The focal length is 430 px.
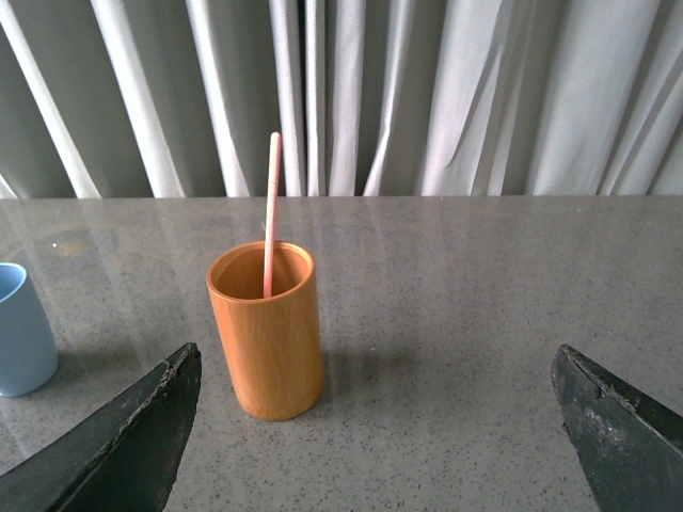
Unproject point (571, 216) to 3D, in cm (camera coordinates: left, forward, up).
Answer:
(-35.0, 64.2, 6.8)

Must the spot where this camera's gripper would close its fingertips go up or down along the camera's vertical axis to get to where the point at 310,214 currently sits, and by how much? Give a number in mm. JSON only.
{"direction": "up", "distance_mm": 93}

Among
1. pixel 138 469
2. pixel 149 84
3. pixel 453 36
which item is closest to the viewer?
pixel 138 469

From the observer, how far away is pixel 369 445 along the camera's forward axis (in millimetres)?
336

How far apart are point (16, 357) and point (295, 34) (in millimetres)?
495

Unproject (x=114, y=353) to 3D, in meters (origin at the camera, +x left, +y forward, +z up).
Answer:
(0.228, 0.423, -0.094)

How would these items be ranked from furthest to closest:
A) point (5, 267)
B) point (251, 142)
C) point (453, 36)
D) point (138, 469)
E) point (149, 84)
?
point (251, 142) > point (149, 84) > point (453, 36) > point (5, 267) > point (138, 469)

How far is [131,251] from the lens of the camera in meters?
0.584

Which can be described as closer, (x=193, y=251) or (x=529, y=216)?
(x=193, y=251)

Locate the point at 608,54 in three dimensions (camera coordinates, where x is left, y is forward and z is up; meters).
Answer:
(-0.355, 0.558, 0.273)

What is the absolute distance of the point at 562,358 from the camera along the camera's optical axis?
3.81 inches

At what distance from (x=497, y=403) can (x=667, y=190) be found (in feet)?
1.855

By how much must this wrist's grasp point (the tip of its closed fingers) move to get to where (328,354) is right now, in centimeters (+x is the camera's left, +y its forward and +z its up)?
(2.1, 31.7, -7.0)

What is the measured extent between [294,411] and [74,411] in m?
0.194

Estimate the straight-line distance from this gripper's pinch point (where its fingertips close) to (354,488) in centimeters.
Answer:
25.1

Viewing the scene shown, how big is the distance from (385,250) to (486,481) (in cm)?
32.1

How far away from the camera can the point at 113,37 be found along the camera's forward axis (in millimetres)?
576

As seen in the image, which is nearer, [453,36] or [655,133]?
[453,36]

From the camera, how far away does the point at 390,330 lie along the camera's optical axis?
0.445 m

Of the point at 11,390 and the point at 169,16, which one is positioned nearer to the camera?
the point at 11,390

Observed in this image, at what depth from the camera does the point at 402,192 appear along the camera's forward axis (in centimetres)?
72.8

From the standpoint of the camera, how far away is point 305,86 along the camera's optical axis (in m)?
0.625

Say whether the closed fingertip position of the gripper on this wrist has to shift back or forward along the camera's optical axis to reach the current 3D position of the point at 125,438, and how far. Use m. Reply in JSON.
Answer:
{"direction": "back", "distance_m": 0.032}

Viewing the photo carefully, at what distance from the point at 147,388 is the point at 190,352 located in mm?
14

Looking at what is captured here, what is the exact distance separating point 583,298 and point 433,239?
7.83 inches

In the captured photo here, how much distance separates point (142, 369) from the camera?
1.329ft

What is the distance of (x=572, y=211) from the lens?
25.65 inches
